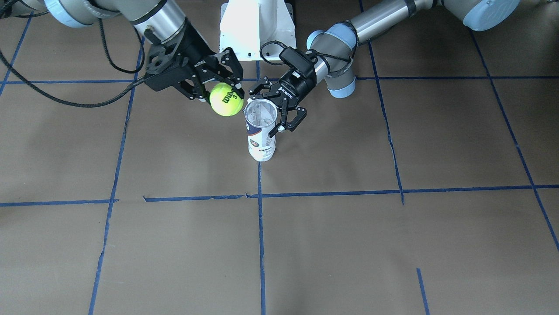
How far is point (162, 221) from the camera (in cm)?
79.4
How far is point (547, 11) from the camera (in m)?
1.197
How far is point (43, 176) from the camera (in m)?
0.826
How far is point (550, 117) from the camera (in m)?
0.987
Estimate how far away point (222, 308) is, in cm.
72.0
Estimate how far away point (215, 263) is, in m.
0.760
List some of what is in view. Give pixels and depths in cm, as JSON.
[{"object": "clear tennis ball can", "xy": [260, 115], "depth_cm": 77.2}]
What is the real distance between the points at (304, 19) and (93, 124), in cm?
79.8
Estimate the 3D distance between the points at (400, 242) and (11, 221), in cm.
101.6
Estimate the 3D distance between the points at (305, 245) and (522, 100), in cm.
88.8
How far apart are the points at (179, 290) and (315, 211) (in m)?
0.393
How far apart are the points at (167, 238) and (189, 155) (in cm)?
23.9
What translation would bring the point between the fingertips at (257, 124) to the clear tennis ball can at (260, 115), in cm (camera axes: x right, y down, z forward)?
0.6, -3.0, 5.2
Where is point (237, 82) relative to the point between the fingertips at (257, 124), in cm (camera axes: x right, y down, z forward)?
-2.8, -6.8, -12.6
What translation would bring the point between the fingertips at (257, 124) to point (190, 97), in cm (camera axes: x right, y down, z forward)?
-12.6, -4.1, -11.0
